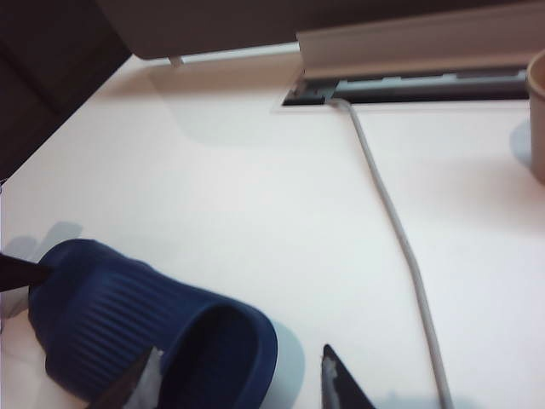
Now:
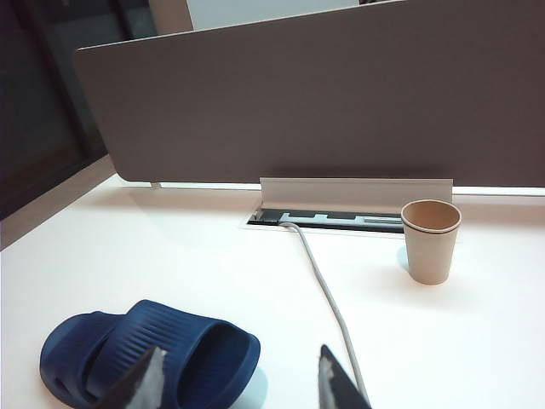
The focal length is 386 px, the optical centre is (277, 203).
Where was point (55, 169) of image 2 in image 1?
[110, 49]
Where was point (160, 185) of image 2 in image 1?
[181, 60]
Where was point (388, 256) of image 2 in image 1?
[496, 141]
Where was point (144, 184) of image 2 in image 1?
[163, 61]
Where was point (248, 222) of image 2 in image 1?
[283, 103]
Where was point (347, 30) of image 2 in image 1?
out of view
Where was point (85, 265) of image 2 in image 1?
[101, 176]
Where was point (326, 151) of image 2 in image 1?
out of view
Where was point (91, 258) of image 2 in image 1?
[108, 167]
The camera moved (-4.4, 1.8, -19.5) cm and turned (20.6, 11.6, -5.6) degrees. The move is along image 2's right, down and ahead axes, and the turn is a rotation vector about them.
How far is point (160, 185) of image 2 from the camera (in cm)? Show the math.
Match in image 1: (181, 60)
Lens distortion: small
Corrected for the turn = (181, 60) rotated by (-20.6, -11.6, 5.6) degrees = (110, 188)
Disparity in x = 110 - 160 = -50 px
Pixels from centre = 110 - 277 = -167 px
Depth = (focal length * move right - pixels from centre * move ahead) / disparity = (386 * (-4.4) - (-167) * (-19.5)) / (-50) = (-1698.4 - 3256.5) / (-50) = -4954.9 / (-50) = 99.1 cm
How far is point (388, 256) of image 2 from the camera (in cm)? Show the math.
Match in image 1: (496, 141)
Lens distortion: small
Corrected for the turn = (496, 141) rotated by (-20.6, -11.6, 5.6) degrees = (402, 298)
Disparity in y = 298 - 256 = 42 px
Pixels from centre = 298 - 203 = 95 px
Depth = (focal length * move down - pixels from centre * move ahead) / disparity = (386 * 1.8 - 95 * (-19.5)) / 42 = (694.8 - (-1852.5)) / 42 = 2547.3 / 42 = 60.7 cm
